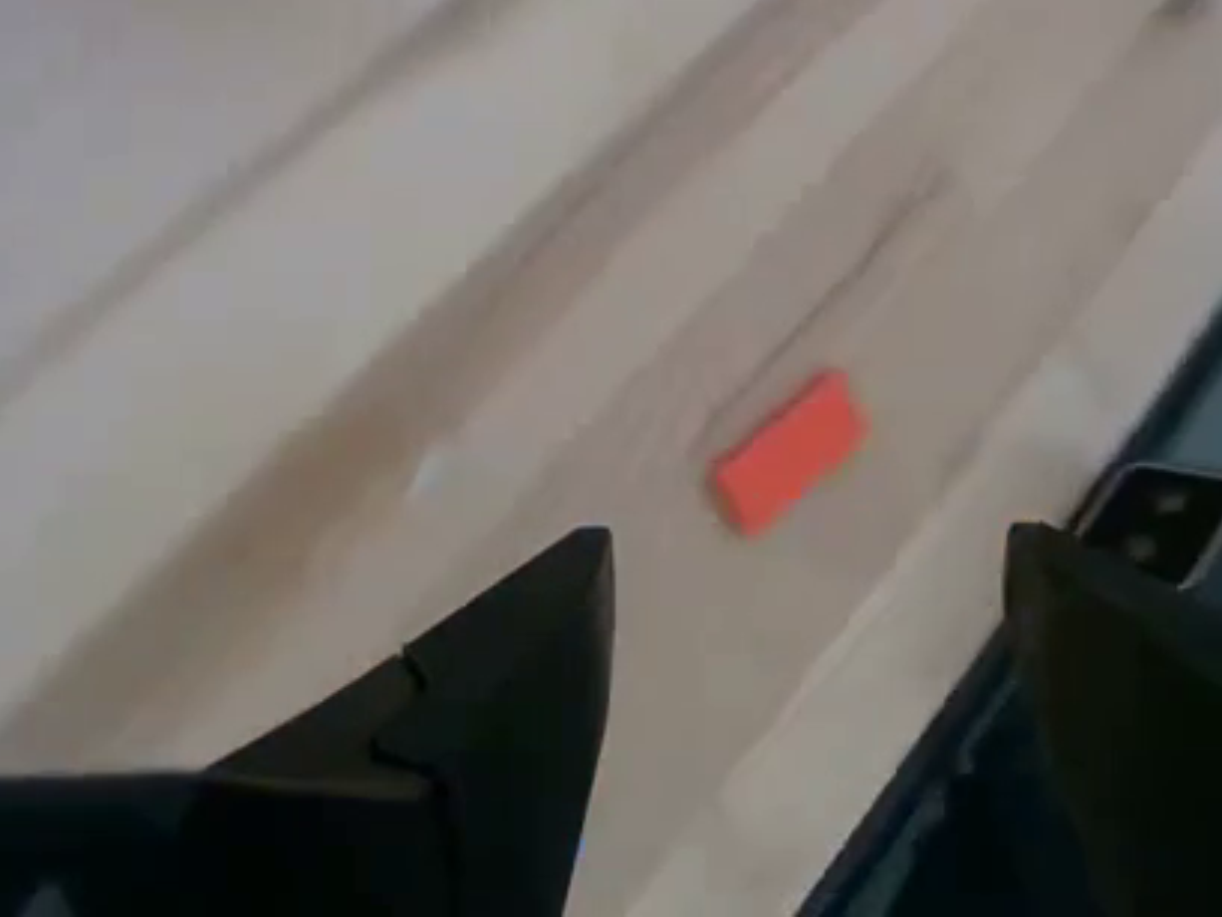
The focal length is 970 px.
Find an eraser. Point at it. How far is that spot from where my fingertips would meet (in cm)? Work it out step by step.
Where the fingertips would meet: at (802, 558), depth ≈ 11.0 cm
Eraser: at (790, 452), depth ≈ 25.4 cm
Forward = object depth - fingertip depth = 25.4 - 11.0 = 14.4 cm
Right of the fingertips ≈ 1.0 cm
Down from the fingertips ≈ -0.3 cm
Distance = sqrt(forward^2 + right^2 + down^2) = sqrt(14.4^2 + 1.0^2 + (-0.3)^2) = 14.4 cm
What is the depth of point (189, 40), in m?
0.197
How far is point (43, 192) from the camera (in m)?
0.185
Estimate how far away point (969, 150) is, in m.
0.288
